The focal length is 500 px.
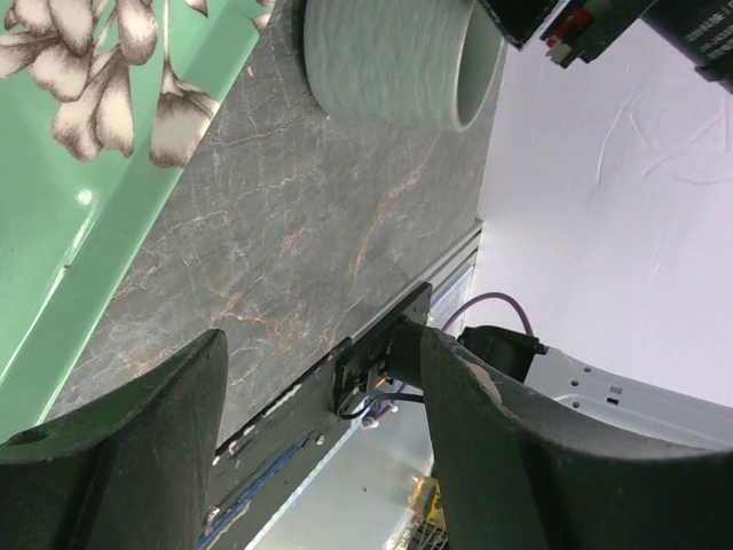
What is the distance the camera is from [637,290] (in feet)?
2.21

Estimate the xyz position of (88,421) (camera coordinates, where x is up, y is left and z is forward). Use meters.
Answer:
(-0.024, 0.046, 0.078)

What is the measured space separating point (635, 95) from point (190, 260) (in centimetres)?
56.3

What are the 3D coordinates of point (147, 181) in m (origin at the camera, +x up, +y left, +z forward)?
(0.037, 0.088, 0.191)

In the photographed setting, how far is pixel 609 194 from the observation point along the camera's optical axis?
0.64 meters

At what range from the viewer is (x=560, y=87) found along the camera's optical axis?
0.62 metres

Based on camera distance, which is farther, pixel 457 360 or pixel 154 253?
pixel 154 253

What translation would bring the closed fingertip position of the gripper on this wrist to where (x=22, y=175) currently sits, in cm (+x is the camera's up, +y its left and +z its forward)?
(5.2, 10.1, 0.7)

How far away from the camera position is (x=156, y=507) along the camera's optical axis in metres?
0.08

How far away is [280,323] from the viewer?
1.097 ft

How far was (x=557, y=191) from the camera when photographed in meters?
0.67

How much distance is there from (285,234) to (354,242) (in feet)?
0.32

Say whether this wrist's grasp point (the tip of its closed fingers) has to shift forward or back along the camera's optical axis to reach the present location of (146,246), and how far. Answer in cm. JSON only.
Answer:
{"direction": "forward", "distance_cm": 6.6}

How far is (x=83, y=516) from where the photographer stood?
0.191 feet

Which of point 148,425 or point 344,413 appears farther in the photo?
point 344,413

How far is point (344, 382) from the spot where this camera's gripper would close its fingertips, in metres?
0.30

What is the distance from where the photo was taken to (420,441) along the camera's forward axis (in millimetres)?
815

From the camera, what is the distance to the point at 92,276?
182 millimetres

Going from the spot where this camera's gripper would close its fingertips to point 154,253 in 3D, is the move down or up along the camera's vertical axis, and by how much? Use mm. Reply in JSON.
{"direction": "up", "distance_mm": 29}

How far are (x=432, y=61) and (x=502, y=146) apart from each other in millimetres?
470

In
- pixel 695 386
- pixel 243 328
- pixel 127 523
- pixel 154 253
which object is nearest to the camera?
pixel 127 523

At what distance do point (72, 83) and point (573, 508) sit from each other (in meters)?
0.19

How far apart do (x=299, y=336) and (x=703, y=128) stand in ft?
1.69

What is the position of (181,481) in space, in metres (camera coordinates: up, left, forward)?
(-0.042, 0.038, 0.097)

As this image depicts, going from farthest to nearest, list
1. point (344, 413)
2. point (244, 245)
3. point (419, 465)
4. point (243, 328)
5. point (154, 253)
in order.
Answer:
point (419, 465) > point (344, 413) > point (243, 328) > point (244, 245) > point (154, 253)

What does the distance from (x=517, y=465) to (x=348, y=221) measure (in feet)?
1.03
